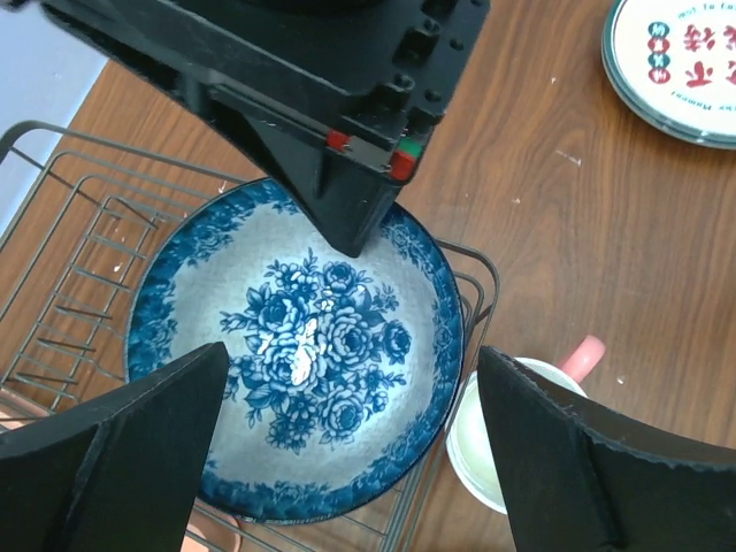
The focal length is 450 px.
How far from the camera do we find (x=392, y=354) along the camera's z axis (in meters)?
0.183

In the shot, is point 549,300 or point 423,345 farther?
point 549,300

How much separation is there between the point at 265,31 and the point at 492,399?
0.355 feet

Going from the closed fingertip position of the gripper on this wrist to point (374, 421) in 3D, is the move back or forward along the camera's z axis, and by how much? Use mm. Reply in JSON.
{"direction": "forward", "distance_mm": 25}

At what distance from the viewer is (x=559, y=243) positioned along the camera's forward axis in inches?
14.60

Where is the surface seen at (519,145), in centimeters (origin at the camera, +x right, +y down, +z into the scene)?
(13.0, -12.1, 40.2)

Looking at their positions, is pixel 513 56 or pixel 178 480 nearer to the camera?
pixel 178 480

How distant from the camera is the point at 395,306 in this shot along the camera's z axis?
7.26 inches

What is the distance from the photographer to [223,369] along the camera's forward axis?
0.475 ft

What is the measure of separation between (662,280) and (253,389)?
0.324 meters

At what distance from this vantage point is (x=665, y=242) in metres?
0.356

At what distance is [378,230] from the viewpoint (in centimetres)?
17.2

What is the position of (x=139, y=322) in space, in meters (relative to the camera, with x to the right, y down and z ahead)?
(-0.087, 0.016, 0.164)

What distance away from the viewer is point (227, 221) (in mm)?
173

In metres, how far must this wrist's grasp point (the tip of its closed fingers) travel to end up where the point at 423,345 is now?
0.036

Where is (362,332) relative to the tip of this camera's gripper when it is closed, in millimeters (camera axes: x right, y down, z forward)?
(3, -2, 42)

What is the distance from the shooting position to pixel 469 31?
106 mm

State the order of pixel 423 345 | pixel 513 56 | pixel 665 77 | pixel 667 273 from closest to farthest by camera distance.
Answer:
1. pixel 423 345
2. pixel 667 273
3. pixel 665 77
4. pixel 513 56

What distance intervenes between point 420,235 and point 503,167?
0.886ft

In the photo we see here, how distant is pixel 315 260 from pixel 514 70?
34.3 cm

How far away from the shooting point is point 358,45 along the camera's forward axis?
90mm

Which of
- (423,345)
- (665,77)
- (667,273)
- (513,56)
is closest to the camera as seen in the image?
(423,345)

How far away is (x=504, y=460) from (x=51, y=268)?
0.497 m

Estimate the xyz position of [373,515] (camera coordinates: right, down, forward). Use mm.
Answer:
(-2, 178, 336)

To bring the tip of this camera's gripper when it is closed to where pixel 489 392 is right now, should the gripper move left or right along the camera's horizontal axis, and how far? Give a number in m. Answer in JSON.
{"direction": "right", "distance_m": 0.042}

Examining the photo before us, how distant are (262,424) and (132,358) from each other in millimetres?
54

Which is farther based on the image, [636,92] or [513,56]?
[513,56]
